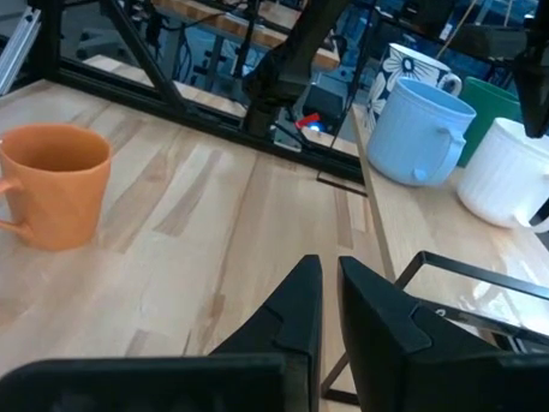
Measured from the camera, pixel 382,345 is 7 cm away.
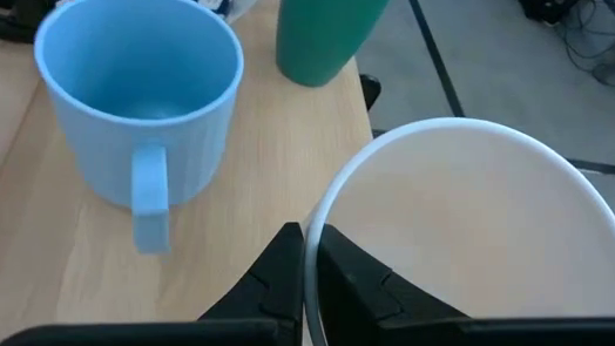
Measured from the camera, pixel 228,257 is 22 cm away.
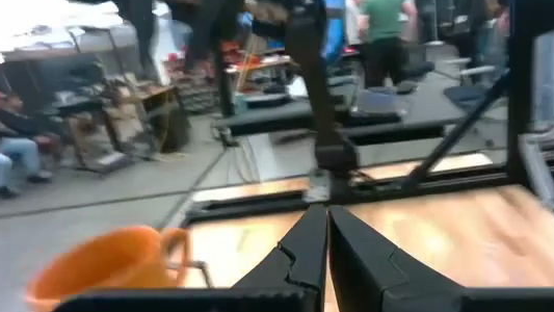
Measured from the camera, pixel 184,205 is 311 cm away.
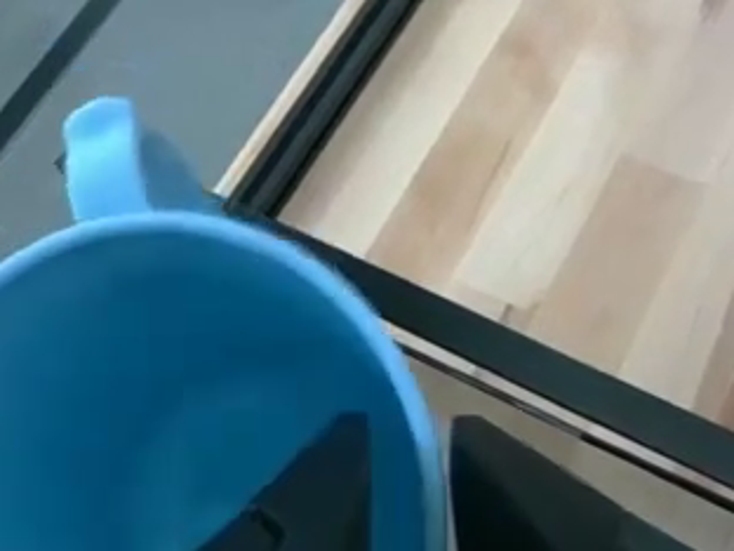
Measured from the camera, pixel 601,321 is 35 cm away.
